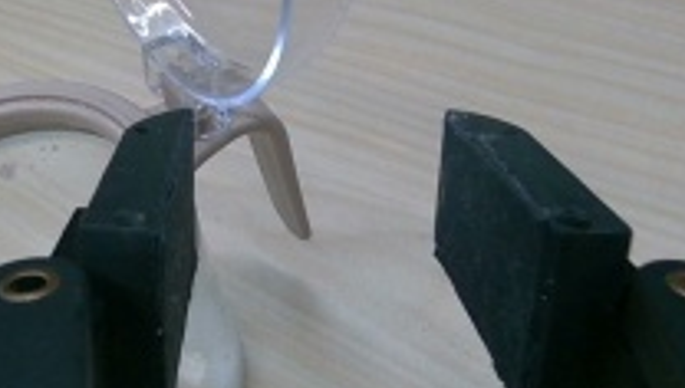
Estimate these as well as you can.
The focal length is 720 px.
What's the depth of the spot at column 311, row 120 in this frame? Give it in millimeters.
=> 274 mm.
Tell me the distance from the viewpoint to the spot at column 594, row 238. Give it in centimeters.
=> 7.4 cm.
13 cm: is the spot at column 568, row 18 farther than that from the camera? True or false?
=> True.
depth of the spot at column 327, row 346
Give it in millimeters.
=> 222 mm.
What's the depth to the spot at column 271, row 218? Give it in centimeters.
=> 24.8 cm.
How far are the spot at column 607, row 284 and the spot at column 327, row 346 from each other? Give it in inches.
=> 6.1 in.
